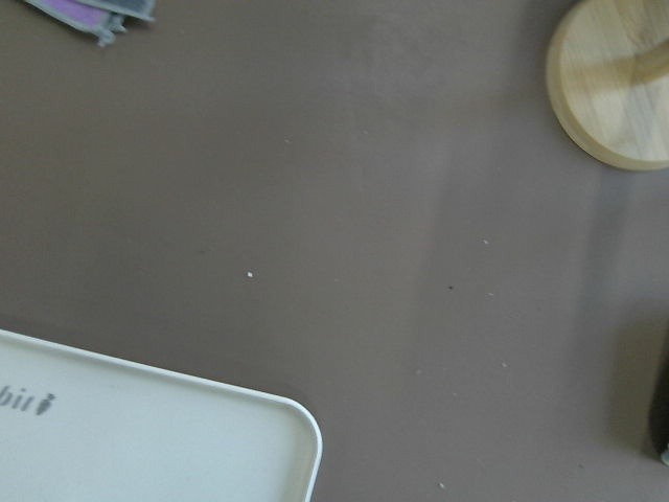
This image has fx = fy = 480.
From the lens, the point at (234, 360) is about 348 millimeters away.
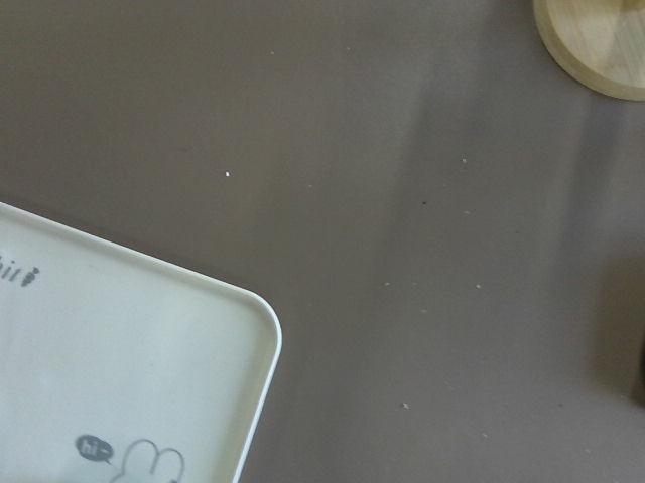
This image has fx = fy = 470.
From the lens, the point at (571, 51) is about 342 millimeters away.
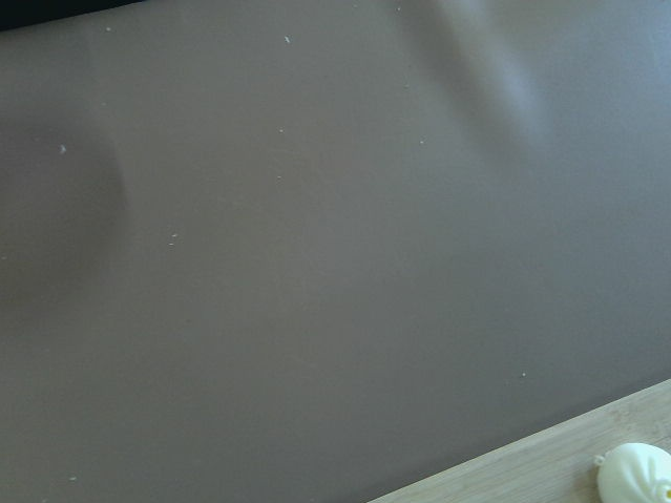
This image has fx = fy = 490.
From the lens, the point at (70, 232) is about 340 millimeters away.
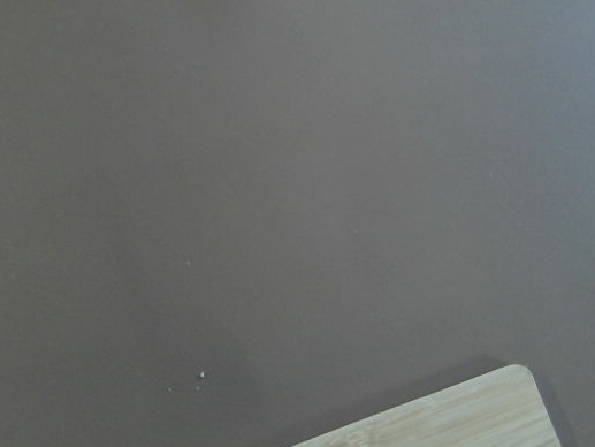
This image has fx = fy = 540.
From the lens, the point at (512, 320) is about 261 millimeters away.
